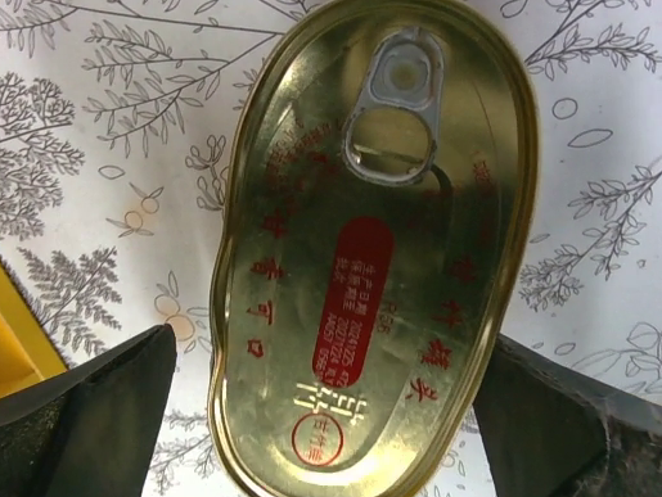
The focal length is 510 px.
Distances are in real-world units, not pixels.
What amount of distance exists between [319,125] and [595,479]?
0.282 ft

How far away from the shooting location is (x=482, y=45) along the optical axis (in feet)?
0.34

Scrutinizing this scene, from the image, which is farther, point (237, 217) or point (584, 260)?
point (584, 260)

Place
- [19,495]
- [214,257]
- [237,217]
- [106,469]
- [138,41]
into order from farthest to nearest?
[214,257] > [138,41] > [237,217] > [106,469] > [19,495]

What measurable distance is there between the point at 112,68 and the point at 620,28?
0.478ft

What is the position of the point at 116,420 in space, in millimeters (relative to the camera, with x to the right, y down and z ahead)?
(-47, 37, 106)

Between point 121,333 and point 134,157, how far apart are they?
7.0 centimetres

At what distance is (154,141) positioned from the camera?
164mm

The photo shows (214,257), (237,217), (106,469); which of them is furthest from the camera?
(214,257)

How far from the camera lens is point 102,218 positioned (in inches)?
6.97

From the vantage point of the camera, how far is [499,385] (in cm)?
12.1

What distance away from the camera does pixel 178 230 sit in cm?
17.3

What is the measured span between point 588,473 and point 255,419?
0.09m

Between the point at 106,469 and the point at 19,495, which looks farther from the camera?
the point at 106,469

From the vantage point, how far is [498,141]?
0.11 m

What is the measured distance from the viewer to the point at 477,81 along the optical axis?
0.10 metres

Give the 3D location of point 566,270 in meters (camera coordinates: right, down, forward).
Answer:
(0.073, 0.007, 0.157)

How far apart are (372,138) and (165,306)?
0.364 ft

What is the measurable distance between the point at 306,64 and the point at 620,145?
9.3 cm

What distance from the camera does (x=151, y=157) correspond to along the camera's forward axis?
16.6 cm

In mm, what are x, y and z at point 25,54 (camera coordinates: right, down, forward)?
(-98, -62, 161)

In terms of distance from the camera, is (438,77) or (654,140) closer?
(438,77)

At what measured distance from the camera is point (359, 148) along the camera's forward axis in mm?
114
